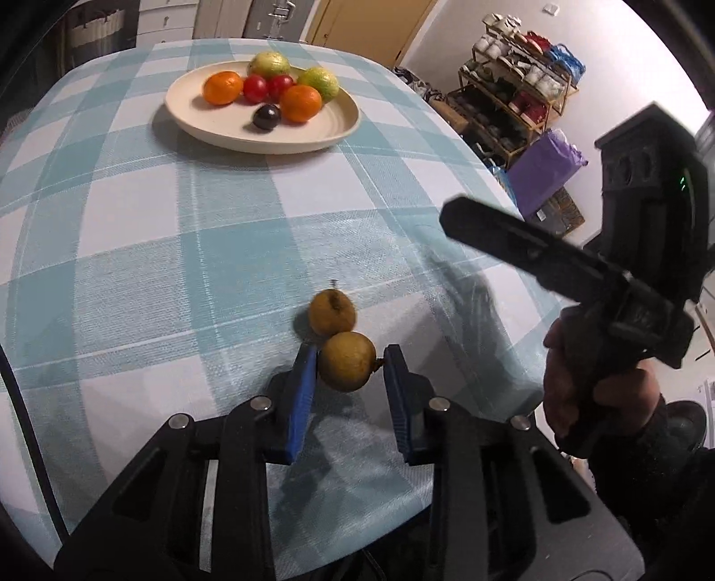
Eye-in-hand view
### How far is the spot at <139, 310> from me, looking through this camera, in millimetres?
approximately 118 millimetres

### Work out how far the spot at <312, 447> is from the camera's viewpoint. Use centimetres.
approximately 11.9 centimetres

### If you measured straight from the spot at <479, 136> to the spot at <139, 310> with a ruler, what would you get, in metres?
approximately 1.994 metres

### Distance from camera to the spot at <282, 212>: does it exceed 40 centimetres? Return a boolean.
false

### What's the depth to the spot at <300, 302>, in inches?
approximately 6.2 inches

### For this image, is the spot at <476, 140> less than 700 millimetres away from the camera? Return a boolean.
false

